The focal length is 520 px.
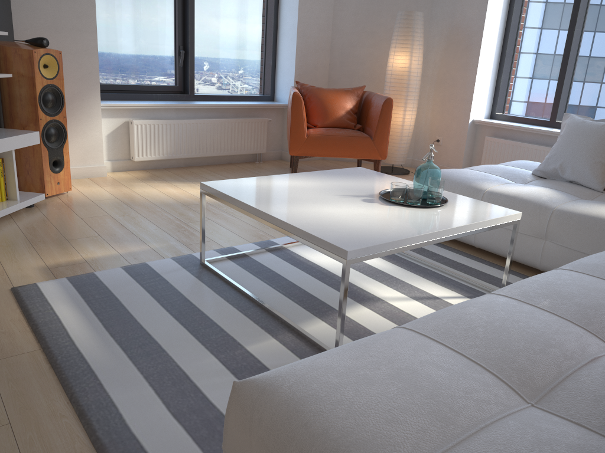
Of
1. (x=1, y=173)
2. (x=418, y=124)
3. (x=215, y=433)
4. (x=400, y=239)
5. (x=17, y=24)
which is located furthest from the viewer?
(x=418, y=124)

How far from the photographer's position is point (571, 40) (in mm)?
4587

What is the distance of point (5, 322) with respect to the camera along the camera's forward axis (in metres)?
2.05

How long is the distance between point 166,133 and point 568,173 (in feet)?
10.8

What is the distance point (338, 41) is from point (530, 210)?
338 centimetres

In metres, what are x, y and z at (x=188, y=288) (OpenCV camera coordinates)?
(-0.53, 0.29, 2.43)

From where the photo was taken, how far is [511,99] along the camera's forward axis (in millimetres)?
5229

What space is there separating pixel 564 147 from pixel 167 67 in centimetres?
355

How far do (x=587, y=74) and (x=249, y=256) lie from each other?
12.0ft

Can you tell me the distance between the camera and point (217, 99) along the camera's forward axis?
208 inches

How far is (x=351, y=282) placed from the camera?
2.61 metres

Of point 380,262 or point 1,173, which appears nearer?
point 380,262

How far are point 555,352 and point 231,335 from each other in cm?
119

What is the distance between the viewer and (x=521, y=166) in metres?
3.72

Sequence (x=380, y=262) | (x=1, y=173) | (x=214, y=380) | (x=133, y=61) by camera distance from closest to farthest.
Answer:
(x=214, y=380) < (x=380, y=262) < (x=1, y=173) < (x=133, y=61)

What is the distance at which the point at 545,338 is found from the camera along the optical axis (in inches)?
51.2

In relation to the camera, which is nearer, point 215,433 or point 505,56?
point 215,433

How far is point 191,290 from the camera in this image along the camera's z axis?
241 cm

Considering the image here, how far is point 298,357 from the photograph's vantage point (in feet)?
6.32

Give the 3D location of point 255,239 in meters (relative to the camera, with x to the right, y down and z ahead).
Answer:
(-0.28, 0.08, 3.17)

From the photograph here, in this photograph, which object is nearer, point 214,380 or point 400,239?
point 214,380

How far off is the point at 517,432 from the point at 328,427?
35 centimetres

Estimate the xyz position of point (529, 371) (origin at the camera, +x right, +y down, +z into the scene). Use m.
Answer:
(0.51, 0.33, 1.18)
